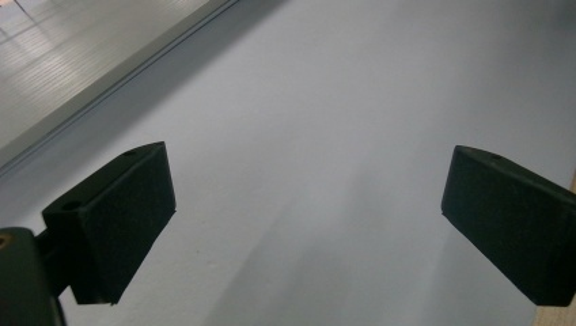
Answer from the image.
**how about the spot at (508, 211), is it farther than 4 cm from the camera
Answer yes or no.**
yes

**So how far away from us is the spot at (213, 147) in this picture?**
about 17.9 cm

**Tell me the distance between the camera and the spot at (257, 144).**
about 17.8 cm

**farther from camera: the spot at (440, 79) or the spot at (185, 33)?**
the spot at (185, 33)

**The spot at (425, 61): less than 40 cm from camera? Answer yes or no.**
yes

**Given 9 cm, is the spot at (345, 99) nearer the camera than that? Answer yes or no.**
no

